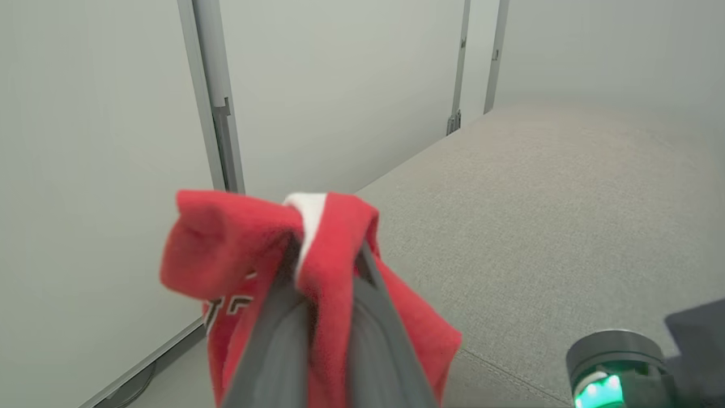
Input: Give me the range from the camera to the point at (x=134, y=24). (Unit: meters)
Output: 0.544 meters.
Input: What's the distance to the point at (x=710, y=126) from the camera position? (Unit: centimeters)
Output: 118.6 centimeters.
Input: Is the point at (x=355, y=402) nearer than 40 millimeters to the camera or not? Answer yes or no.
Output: No.
